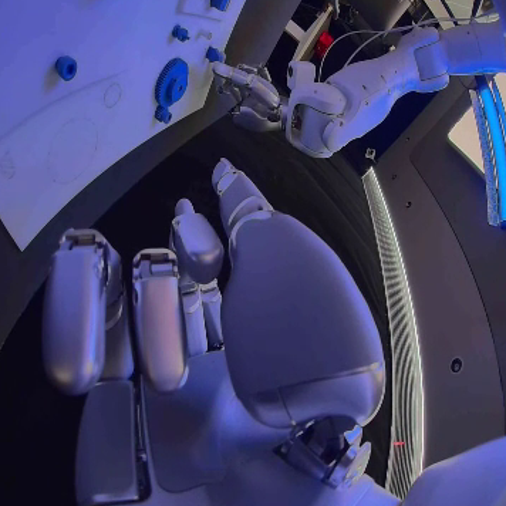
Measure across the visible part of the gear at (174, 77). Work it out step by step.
Physical span ≈ 5.9 cm
Opposite edges: (161, 105), (183, 61)
Span in pixels = √((183 − 161)² + (105 − 61)²) = 49 px
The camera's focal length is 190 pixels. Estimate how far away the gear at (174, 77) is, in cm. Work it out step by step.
Depth = focal length × physical span / span in pixels = 190 × 5.9 / 49 = 22.9 cm
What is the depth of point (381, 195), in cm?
207.9
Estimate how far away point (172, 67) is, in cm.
20.3
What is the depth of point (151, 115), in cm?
24.3
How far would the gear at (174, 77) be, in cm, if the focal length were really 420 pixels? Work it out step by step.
Depth = focal length × physical span / span in pixels = 420 × 5.9 / 49 = 50.6 cm
